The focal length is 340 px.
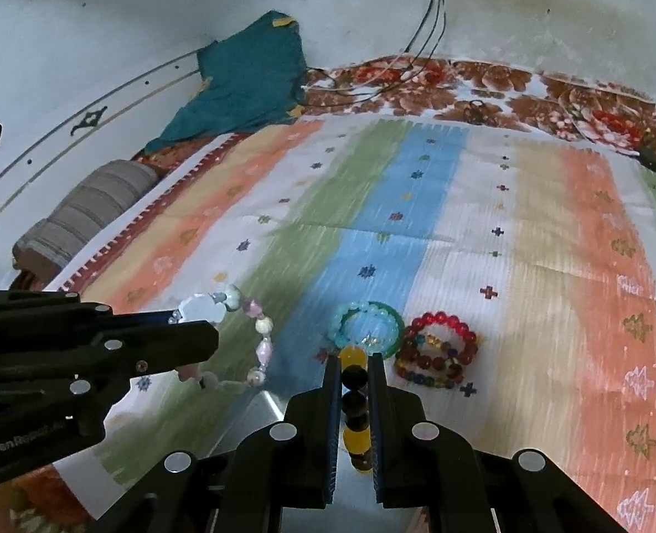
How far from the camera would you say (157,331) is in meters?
0.119

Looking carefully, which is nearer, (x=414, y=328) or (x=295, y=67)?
(x=414, y=328)

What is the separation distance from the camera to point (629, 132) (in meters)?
0.521

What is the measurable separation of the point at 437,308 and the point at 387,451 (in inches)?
11.34

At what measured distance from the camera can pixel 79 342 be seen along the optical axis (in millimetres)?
108

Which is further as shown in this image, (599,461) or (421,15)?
(421,15)

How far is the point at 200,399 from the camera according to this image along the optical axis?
12.09 inches

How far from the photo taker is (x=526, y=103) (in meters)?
0.665

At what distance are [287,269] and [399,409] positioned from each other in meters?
0.347

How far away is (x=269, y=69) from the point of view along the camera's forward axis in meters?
0.929

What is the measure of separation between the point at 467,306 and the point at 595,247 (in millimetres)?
218

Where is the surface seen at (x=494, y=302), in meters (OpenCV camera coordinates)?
(0.174, 0.037, 0.326)

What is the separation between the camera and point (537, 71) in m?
0.693

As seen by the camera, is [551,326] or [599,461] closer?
[599,461]

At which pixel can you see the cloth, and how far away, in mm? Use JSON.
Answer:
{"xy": [554, 255], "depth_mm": 351}

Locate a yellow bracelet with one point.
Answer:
(355, 412)

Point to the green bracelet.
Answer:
(366, 324)

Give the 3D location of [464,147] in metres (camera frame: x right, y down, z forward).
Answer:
(0.253, -0.229, 0.581)

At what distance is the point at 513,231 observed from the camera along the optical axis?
0.396 m

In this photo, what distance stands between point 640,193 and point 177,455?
710mm
